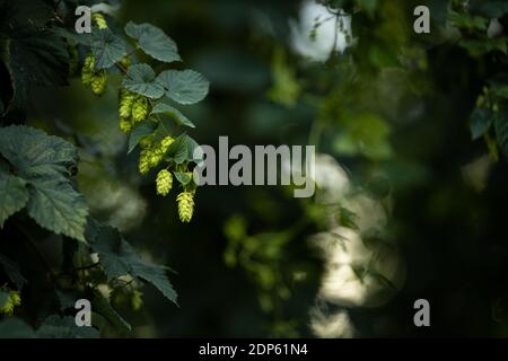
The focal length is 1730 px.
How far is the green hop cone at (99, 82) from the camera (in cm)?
170.8
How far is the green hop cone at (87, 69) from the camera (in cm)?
170.9
